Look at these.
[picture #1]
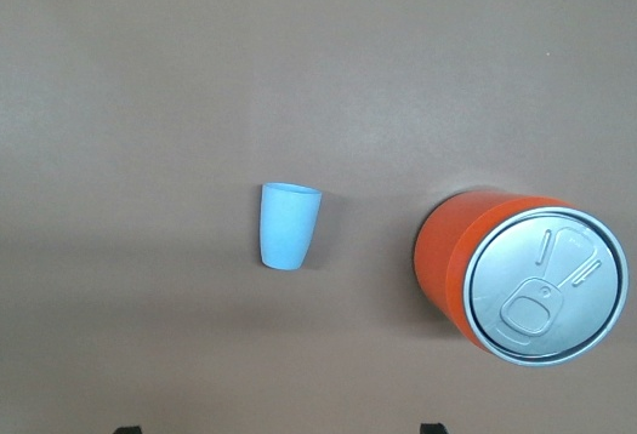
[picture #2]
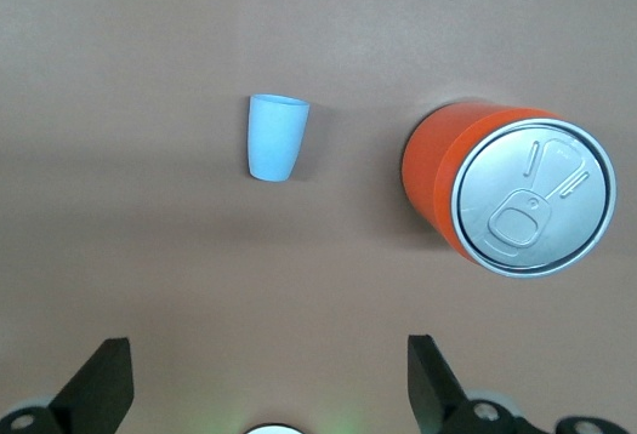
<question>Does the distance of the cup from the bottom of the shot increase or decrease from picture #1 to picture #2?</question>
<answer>Increase</answer>
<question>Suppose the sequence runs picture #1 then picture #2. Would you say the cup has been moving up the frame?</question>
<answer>Yes</answer>
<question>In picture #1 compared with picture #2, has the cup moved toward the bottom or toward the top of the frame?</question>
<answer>Toward the bottom</answer>
